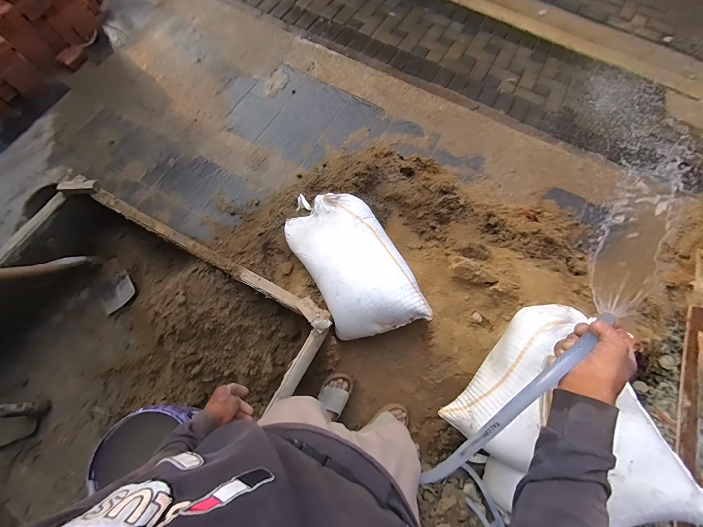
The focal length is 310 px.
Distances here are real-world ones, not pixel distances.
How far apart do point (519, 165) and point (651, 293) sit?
2.829 feet

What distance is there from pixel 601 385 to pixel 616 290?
0.599 feet

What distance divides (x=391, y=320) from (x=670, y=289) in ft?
3.955

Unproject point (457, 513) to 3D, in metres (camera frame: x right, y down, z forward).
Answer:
(0.370, 0.876, 1.084)

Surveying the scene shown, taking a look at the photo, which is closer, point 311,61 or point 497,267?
point 497,267

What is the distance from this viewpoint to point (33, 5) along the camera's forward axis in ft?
5.502

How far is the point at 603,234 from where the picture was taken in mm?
582

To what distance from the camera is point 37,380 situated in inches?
52.10

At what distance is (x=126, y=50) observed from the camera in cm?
191.5

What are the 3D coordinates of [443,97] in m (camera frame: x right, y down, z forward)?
(0.550, -0.997, 1.865)

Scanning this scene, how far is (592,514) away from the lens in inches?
12.42

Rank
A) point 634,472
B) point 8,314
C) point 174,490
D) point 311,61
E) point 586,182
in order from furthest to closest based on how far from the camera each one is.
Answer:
point 311,61 > point 586,182 > point 8,314 > point 634,472 > point 174,490

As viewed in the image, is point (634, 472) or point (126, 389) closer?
point (634, 472)

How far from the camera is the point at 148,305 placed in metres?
1.235

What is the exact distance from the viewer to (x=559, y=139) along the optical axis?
1.804 metres

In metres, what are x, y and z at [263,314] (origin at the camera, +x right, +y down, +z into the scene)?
(-0.354, 0.206, 1.246)

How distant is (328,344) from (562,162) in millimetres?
1636

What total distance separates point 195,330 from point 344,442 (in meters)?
0.859

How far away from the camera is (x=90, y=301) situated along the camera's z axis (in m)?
1.455

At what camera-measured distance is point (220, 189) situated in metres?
1.621

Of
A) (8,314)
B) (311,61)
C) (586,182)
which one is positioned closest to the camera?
(8,314)

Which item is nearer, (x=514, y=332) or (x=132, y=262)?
(x=514, y=332)

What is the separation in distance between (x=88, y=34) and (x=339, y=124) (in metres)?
1.757
